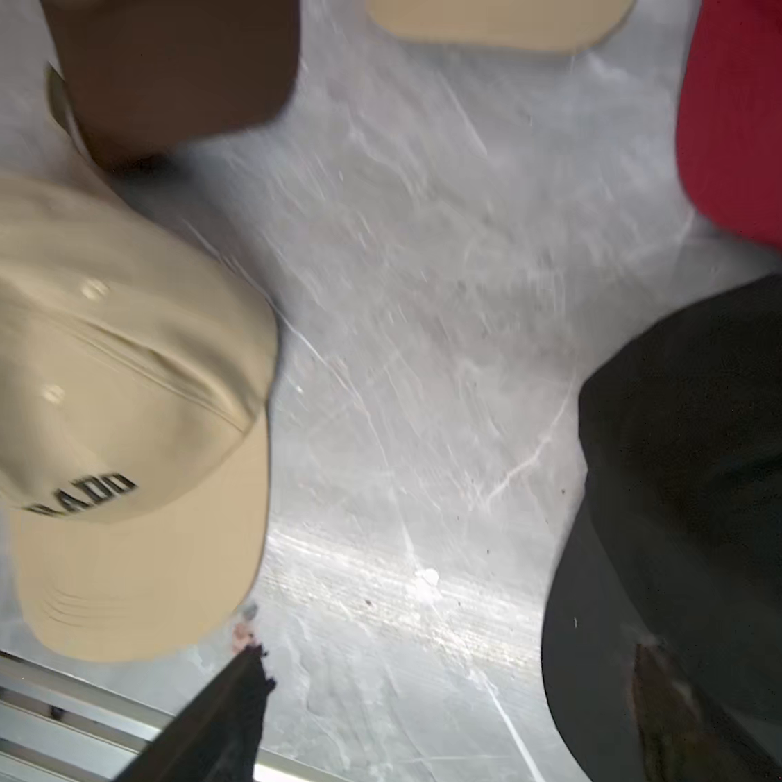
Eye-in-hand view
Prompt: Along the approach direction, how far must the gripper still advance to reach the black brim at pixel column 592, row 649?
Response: 10.4 centimeters

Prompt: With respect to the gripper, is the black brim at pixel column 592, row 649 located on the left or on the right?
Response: right

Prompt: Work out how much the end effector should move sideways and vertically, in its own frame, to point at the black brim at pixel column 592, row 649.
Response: right 7.3 centimeters, down 12.7 centimeters

